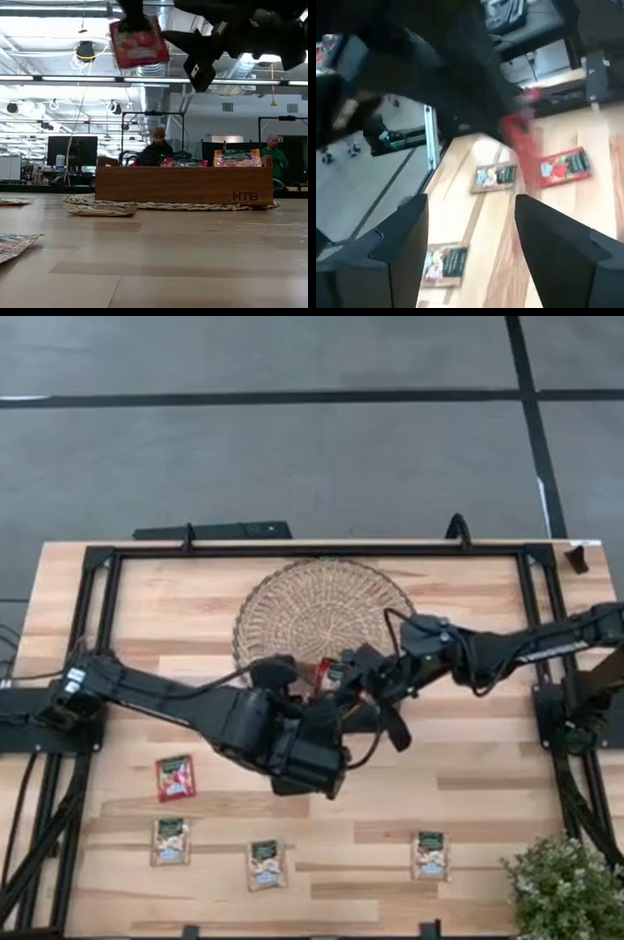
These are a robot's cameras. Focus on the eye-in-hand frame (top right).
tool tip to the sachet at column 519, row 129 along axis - 0.018m
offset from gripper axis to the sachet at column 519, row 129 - 0.020m to the right / 0.025m up
